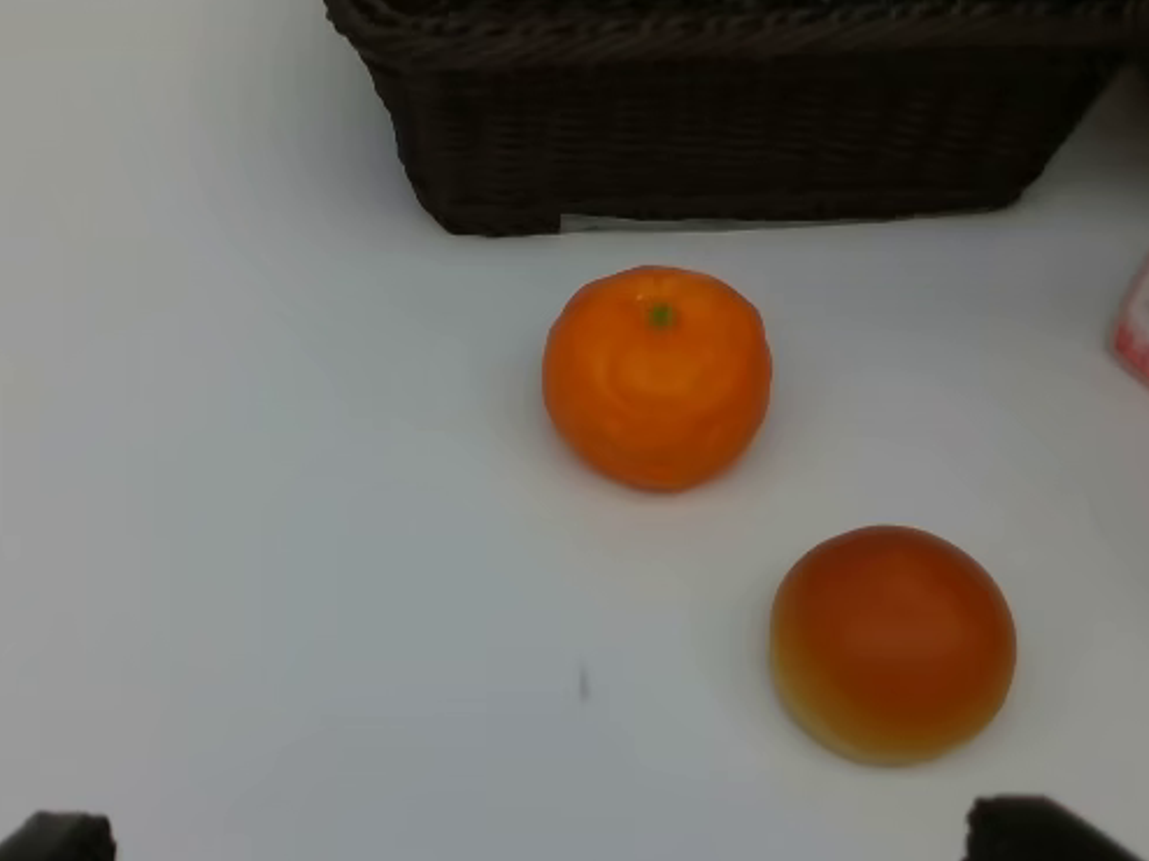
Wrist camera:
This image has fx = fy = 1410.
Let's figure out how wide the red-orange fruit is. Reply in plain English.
I'd say 61 mm.
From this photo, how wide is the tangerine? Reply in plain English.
I'd put it at 68 mm.
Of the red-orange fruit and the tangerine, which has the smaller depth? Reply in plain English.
The red-orange fruit.
